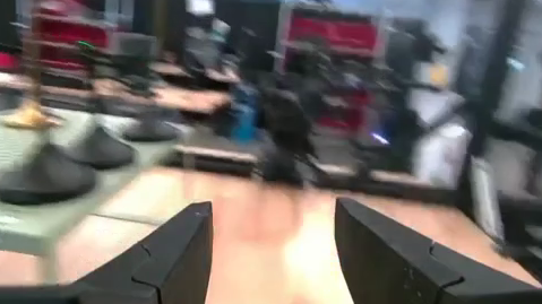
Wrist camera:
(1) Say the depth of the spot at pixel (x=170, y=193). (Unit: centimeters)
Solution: 62.9 cm
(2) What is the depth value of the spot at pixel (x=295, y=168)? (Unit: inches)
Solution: 29.9 in
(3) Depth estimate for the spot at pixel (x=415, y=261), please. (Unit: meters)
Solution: 0.069 m
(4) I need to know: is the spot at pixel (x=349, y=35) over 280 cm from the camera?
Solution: Yes
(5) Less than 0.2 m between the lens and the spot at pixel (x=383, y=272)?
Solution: Yes
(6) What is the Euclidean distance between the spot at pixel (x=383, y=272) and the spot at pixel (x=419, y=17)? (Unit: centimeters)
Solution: 465.7 cm
